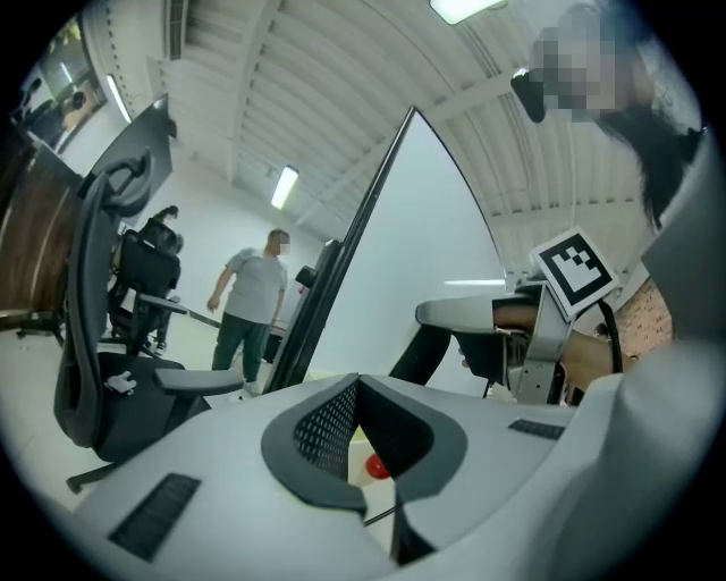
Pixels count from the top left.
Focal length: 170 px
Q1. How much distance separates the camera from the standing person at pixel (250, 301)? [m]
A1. 1.274 m.

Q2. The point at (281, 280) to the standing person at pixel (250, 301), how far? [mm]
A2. approx 349 mm

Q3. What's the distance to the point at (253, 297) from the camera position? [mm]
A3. 1293 mm from the camera.

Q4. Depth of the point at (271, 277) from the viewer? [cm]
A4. Its depth is about 139.8 cm.

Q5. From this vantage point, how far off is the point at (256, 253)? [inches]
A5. Close to 52.1 in.

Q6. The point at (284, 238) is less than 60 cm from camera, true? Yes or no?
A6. No.

